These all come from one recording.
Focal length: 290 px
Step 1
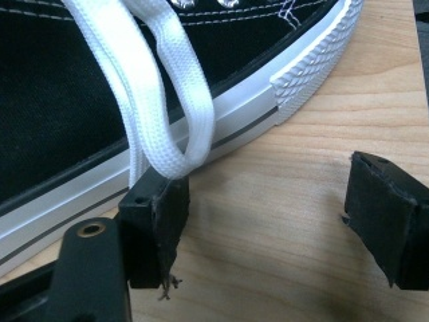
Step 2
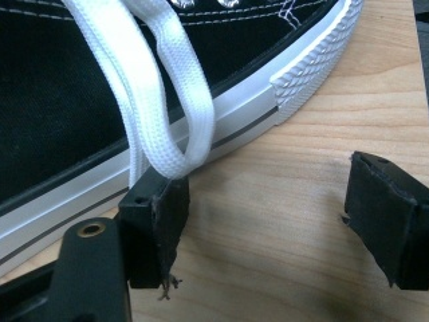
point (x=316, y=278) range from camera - 12.3 cm.
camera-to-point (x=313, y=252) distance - 12.7 cm.
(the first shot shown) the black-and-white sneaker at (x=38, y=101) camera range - 14.2 cm.
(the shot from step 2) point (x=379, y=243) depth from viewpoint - 7.8 cm.
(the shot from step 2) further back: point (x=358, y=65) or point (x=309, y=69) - Point (x=358, y=65).
